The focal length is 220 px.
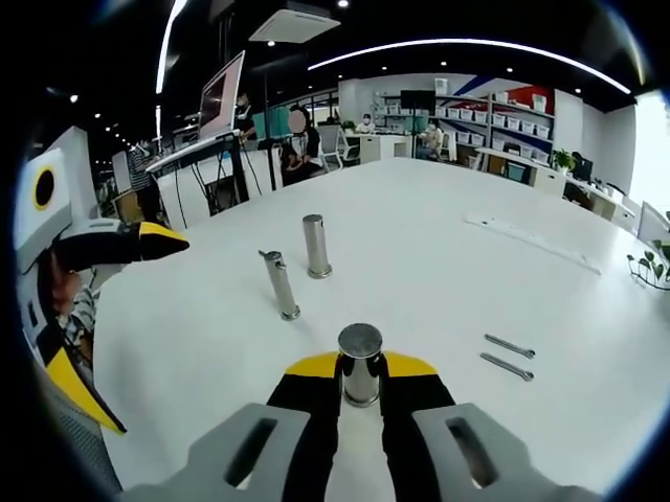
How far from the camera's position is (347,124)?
12.123ft

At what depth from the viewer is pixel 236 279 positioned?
0.23m

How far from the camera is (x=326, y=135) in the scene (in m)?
2.22

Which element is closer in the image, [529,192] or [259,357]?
[259,357]

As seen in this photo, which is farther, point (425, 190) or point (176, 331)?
point (425, 190)

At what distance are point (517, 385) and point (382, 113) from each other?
5.80m

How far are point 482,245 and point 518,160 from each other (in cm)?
297.7

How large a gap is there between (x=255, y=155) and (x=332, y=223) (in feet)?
6.04

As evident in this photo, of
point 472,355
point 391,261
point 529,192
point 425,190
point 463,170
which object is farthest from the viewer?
point 463,170

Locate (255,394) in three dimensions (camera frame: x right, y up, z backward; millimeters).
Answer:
(-64, -97, -122)

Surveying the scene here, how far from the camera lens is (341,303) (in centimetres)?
19.9

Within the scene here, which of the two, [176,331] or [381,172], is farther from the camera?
[381,172]

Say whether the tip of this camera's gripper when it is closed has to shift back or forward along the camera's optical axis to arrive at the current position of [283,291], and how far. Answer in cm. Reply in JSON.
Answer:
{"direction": "forward", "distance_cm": 4.2}

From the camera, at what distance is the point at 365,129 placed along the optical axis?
377.5 cm

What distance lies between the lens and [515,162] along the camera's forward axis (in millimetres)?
3036

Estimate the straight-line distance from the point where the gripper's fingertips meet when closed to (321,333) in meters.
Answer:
0.05

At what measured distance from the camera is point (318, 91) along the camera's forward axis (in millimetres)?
4677

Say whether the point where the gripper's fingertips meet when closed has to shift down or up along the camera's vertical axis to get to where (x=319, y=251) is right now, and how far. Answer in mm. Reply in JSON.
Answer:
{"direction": "up", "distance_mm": 66}

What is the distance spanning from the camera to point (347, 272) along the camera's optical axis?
239 millimetres

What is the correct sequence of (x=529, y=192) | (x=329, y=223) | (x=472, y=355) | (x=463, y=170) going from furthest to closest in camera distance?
(x=463, y=170), (x=529, y=192), (x=329, y=223), (x=472, y=355)

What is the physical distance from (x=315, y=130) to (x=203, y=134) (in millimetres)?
1757

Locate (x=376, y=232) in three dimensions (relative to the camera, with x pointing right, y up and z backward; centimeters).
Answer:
(4.0, 3.3, -31.2)

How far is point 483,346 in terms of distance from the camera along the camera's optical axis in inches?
5.66

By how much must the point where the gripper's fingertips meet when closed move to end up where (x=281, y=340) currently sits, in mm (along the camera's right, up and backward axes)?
(-58, -7, -39)

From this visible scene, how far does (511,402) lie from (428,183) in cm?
54.7

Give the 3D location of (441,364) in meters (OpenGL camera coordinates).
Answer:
(0.068, -0.080, -0.138)

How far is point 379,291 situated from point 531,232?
32.8 cm
